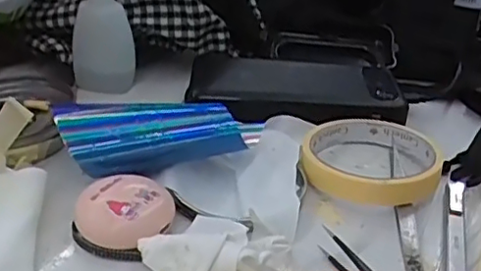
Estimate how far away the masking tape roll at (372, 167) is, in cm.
39.0
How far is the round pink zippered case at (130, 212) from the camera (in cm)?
31.7
